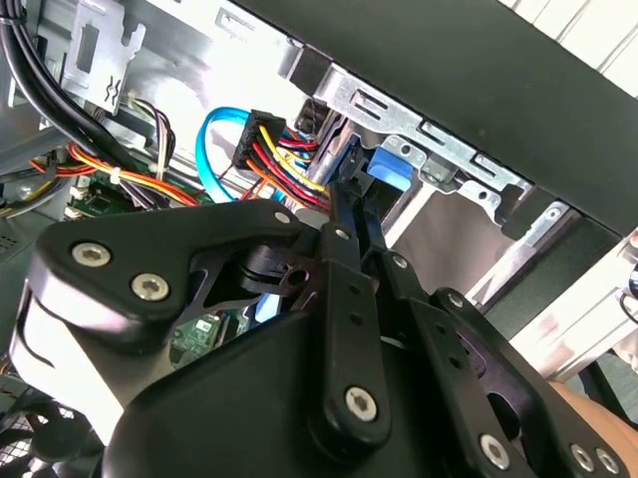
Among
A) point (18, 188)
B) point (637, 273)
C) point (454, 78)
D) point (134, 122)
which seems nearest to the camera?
point (454, 78)

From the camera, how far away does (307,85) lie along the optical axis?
124 mm

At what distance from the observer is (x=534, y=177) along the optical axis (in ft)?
0.429

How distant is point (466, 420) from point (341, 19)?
105mm

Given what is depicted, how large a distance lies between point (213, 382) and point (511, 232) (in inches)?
4.91

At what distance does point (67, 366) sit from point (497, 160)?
0.130 metres

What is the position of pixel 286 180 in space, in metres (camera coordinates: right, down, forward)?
(-0.012, -0.022, 0.152)

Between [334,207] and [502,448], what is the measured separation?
0.092m

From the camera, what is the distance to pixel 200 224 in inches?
3.64

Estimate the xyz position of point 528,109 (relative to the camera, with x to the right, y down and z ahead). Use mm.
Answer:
(65, -39, 120)

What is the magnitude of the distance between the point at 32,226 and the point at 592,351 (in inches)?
21.24

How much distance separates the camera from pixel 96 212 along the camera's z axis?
0.956 feet

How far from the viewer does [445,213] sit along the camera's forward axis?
0.860 ft

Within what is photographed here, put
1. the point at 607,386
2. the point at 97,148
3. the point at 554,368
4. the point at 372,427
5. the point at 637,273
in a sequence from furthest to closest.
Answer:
the point at 607,386, the point at 554,368, the point at 637,273, the point at 97,148, the point at 372,427

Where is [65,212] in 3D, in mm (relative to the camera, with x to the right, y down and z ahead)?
(-219, -21, 339)

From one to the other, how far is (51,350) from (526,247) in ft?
0.498

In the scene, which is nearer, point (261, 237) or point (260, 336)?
point (260, 336)

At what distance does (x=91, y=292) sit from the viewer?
0.210 feet

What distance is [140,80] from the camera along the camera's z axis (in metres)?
0.287

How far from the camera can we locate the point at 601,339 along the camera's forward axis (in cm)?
39.0

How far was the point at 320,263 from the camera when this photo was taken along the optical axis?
103 millimetres

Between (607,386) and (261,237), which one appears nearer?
(261,237)

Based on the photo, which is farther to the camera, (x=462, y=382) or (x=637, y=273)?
(x=637, y=273)
